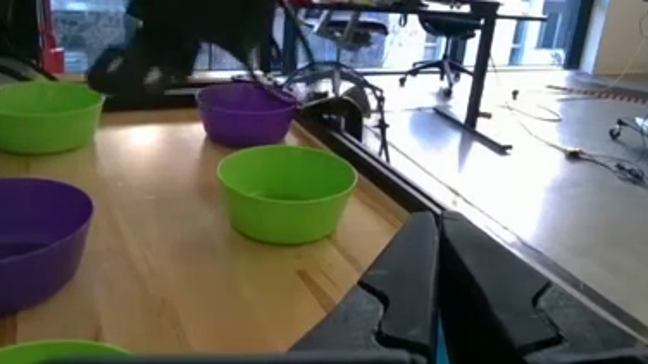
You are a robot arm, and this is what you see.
The distance between the lens and pixel column 571, row 282 is 203 centimeters.
Along the camera's viewing axis, pixel column 374, row 64 is 404 centimeters out.
Pixel column 374, row 64 lies at a distance from pixel column 221, row 140 of about 352 centimeters.
The distance between the lens and pixel column 221, row 140 is 66 centimeters.
The distance from pixel column 571, row 282 to pixel column 640, row 154 is 178 centimeters.
